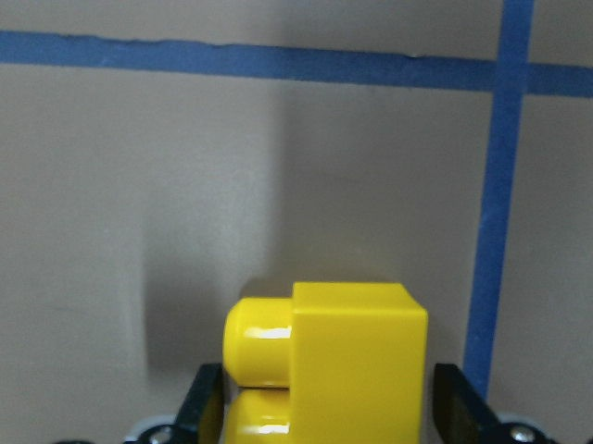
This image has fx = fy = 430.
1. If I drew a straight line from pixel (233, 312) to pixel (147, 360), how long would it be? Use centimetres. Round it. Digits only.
4
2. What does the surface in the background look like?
It is a plain grayish surface with blue stripes that look like tape.
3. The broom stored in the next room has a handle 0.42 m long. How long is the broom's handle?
The broom's handle is 0.42 m long.
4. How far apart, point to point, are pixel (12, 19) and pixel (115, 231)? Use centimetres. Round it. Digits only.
8
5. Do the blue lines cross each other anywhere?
Yes, they do.
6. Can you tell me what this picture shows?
A shiny yellow block with rounded studs on its left side sits between the dark fingers of a gripper, above a grayish surface marked with blue lines.
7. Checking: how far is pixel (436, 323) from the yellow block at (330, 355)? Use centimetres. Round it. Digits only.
5
